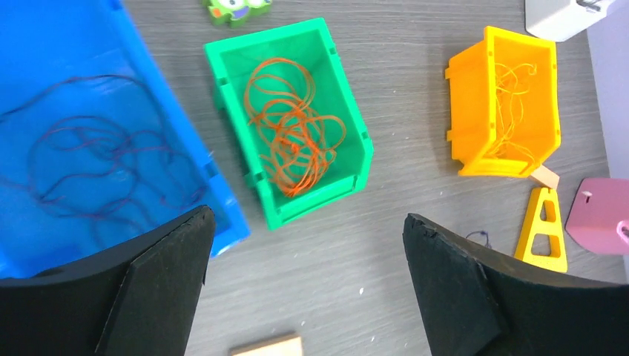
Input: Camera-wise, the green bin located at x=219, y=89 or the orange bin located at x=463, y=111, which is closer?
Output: Looks like the green bin.
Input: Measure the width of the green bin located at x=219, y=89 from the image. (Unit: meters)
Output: Something like 0.122 m.
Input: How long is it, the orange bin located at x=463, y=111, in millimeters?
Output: I'd guess 191 mm.
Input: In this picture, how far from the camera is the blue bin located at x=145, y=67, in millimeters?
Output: Maybe 228 mm.
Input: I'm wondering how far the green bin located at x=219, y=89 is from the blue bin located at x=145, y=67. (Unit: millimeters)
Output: I'd say 64 mm.
